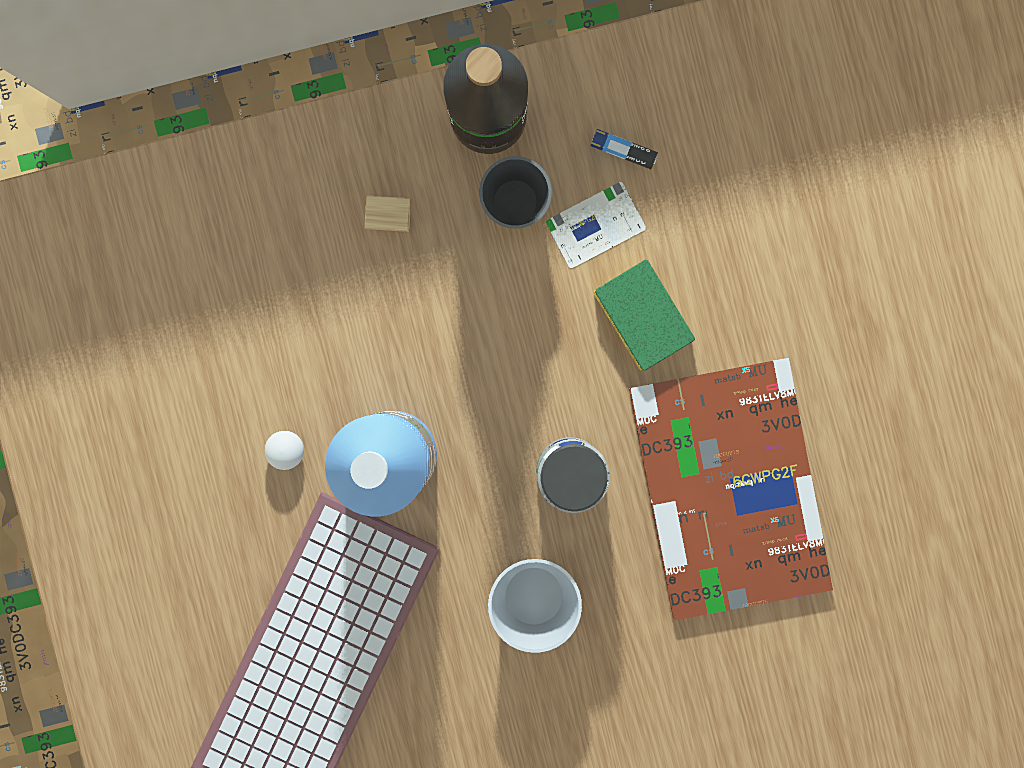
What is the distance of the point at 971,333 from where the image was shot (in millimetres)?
1850

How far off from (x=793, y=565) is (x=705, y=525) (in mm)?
95

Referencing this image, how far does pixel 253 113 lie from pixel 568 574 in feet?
3.77

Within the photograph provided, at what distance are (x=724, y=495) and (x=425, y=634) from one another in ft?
1.07

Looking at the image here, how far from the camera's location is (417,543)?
1836 mm

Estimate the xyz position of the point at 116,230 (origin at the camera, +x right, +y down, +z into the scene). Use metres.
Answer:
(-0.393, -0.153, 1.849)

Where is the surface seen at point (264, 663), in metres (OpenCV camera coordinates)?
(-0.244, 0.275, 1.834)

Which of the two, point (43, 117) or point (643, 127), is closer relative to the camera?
point (643, 127)

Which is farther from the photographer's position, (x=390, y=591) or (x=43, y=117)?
(x=43, y=117)

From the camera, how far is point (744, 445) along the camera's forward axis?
183.7cm

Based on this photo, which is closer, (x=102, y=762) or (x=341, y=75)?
(x=102, y=762)

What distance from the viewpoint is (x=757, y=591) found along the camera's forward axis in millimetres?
1837

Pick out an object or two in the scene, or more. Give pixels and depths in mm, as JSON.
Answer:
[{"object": "jar", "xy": [572, 475], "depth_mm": 1724}, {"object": "block", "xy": [387, 213], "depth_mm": 1832}]

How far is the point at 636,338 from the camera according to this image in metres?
1.81

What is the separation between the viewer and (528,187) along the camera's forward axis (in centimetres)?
184.5

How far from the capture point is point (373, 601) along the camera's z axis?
6.016 ft

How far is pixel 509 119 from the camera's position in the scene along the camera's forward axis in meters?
1.66

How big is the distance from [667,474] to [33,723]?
1251 mm
